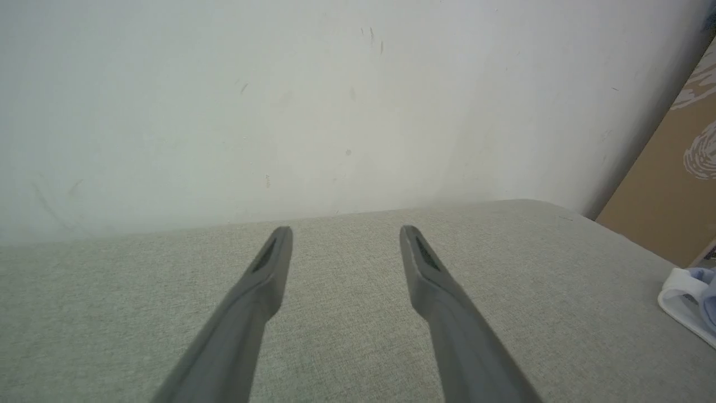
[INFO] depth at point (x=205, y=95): 32.6 centimeters
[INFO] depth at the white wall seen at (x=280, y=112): 36.9 centimeters
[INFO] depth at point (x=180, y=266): 21.7 centimeters
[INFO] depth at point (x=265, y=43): 32.2 centimeters
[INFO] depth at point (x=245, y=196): 41.2 centimeters
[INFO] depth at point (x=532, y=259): 29.8 centimeters
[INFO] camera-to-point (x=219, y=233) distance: 27.1 centimeters
